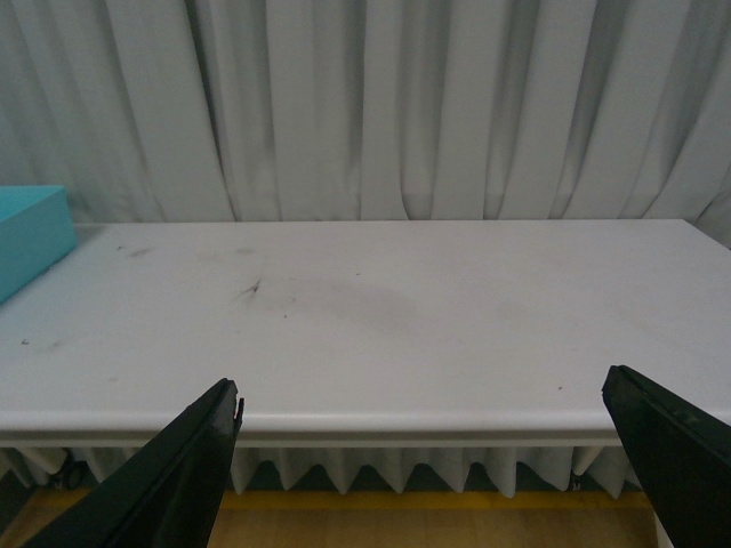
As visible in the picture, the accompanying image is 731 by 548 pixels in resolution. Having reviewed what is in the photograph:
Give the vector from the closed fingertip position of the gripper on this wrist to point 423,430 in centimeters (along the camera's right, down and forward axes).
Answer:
(4.5, 11.7, 31.8)

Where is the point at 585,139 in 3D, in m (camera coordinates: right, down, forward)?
(0.339, -0.216, 0.698)

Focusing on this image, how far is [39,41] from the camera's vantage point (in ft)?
2.007

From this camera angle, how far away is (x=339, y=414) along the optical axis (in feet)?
1.413

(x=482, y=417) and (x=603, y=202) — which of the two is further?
(x=603, y=202)

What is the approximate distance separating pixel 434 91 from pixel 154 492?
67.9 cm

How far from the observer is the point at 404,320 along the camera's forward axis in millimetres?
555

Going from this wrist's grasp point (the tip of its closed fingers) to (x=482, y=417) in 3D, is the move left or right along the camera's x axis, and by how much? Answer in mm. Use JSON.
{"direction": "right", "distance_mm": 102}

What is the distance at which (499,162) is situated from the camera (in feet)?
2.347

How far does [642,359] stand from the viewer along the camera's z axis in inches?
19.47

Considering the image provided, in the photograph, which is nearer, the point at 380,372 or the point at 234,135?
the point at 380,372

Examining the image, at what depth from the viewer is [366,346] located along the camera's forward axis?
1.696ft

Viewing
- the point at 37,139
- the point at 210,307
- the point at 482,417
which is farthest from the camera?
the point at 37,139

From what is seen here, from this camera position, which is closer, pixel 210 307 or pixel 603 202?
pixel 210 307

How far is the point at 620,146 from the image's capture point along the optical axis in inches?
26.93

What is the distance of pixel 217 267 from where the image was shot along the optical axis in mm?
665

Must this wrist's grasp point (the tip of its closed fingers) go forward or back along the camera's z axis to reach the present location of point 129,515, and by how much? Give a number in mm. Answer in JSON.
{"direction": "back", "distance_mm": 35}

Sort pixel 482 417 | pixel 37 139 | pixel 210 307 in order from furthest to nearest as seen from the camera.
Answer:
1. pixel 37 139
2. pixel 210 307
3. pixel 482 417

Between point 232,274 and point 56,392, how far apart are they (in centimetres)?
25.8

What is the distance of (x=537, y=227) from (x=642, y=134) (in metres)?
0.201

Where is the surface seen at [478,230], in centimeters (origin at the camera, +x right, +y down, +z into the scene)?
(18.6, -8.2, 75.7)

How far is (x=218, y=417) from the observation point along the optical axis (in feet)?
0.291

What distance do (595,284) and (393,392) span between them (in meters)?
0.344

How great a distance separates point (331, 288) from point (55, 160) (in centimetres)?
48.9

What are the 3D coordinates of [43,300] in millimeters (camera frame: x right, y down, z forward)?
(-424, 28, 594)

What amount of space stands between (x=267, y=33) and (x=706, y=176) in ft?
2.270

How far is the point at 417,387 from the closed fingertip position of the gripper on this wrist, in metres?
0.375
